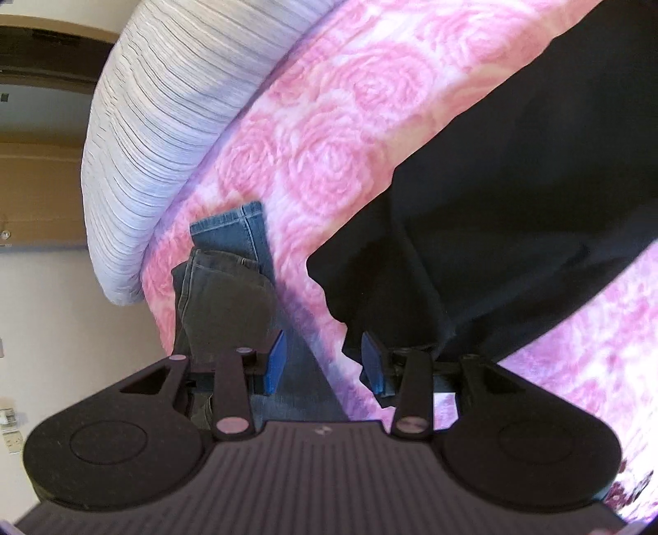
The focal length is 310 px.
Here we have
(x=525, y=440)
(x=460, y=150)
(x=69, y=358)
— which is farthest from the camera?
(x=69, y=358)

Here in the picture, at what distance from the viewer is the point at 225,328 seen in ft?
1.079

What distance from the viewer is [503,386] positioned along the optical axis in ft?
0.253

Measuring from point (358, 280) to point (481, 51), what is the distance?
252mm

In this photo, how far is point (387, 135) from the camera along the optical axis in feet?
0.882

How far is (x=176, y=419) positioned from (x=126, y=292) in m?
0.644

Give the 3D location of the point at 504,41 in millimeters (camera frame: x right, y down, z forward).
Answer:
(166, -209, 190)

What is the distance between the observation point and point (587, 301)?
17.1cm

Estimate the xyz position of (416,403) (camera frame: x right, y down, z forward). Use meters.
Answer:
(0.023, 0.035, 0.071)

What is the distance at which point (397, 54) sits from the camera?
249 millimetres

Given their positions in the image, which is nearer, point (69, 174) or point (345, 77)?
point (345, 77)

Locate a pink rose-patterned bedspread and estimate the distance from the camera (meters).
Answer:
(329, 124), 0.301 meters

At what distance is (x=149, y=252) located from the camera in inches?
20.12

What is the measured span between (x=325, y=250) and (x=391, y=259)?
71mm

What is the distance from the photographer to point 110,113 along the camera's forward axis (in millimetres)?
343

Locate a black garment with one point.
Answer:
(514, 198)

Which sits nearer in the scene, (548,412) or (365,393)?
(548,412)

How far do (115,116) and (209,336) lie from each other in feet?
1.144

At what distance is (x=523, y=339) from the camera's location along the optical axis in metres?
0.202
